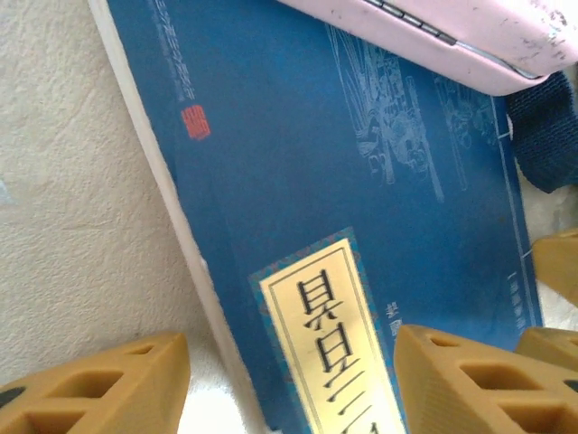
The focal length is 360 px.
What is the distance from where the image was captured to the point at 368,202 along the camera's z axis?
0.108 m

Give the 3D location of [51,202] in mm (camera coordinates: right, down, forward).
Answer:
(-52, -3, 77)

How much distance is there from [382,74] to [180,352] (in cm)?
9.8

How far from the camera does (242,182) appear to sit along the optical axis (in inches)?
3.50

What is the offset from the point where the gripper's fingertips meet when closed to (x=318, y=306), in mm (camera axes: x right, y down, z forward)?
(7, -9, 8)

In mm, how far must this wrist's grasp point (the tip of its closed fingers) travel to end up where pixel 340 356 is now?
21

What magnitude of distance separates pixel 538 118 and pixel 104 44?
0.147 metres

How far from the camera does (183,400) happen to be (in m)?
0.092

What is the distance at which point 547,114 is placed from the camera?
130 millimetres

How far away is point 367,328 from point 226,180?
2.49 inches

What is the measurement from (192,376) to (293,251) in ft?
0.139

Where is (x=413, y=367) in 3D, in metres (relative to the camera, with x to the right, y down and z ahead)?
(0.030, 0.035, 0.082)

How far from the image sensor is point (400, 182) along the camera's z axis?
114 mm

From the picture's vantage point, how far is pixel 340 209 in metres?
0.103

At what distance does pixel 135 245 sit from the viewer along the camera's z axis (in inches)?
3.31

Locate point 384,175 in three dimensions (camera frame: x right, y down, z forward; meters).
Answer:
(0.031, -0.013, 0.111)

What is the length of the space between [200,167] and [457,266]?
0.308 ft

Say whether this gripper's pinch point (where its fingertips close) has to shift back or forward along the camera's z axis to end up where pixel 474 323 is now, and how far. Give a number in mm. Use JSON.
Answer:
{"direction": "forward", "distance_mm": 39}

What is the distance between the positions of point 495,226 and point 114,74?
5.27 inches

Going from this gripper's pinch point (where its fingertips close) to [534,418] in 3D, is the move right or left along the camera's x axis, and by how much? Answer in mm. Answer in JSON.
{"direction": "right", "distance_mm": 40}

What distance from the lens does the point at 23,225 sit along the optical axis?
0.075 metres

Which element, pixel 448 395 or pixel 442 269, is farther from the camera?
pixel 442 269

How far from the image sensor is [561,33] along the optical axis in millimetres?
94
